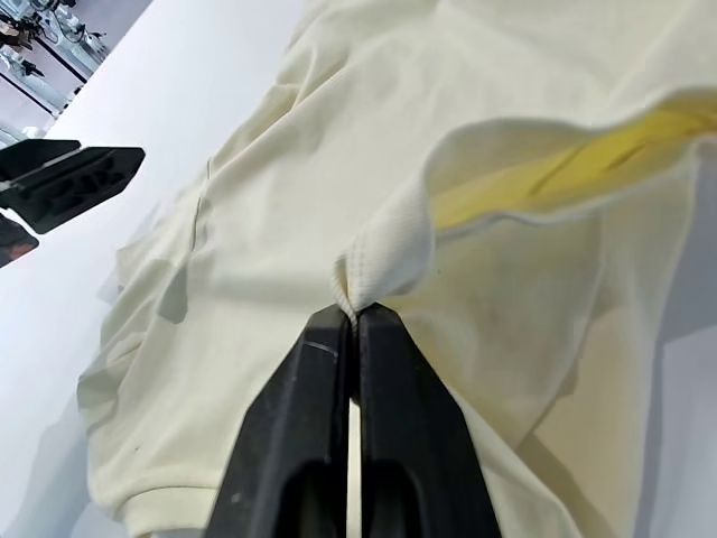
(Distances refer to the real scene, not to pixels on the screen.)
the spot at pixel (269,249) / the spot at pixel (610,251) distance: 17 centimetres.
excess range of the spot at pixel (182,411) relative to the spot at pixel (462,419): 13 centimetres.
depth excess of the spot at pixel (610,251) over the spot at pixel (260,407): 6 centimetres.
depth gap the spot at pixel (269,249) vs the spot at pixel (660,374): 10 centimetres.
the spot at pixel (191,314) depth: 22 centimetres.
